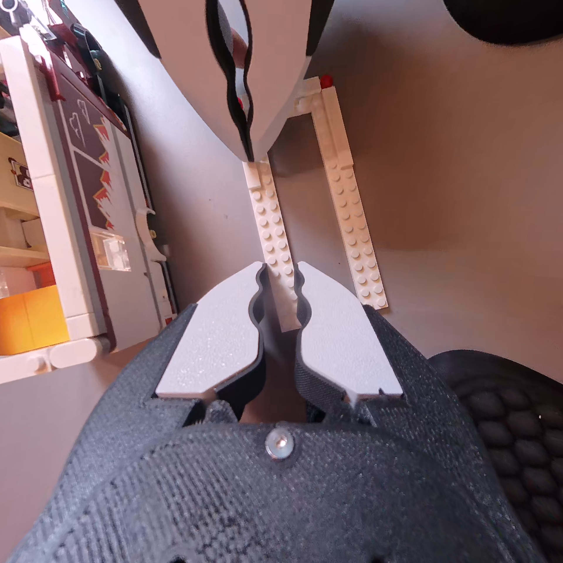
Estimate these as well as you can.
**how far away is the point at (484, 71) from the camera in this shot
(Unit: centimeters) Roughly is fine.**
About 15 cm.

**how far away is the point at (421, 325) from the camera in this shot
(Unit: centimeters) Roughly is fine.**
About 15 cm.

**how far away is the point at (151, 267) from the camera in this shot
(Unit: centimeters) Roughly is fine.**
About 13 cm.

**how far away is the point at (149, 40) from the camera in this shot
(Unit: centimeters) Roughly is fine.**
About 9 cm.

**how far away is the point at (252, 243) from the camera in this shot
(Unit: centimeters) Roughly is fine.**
About 15 cm.

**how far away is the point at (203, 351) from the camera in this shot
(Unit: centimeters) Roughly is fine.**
About 7 cm.

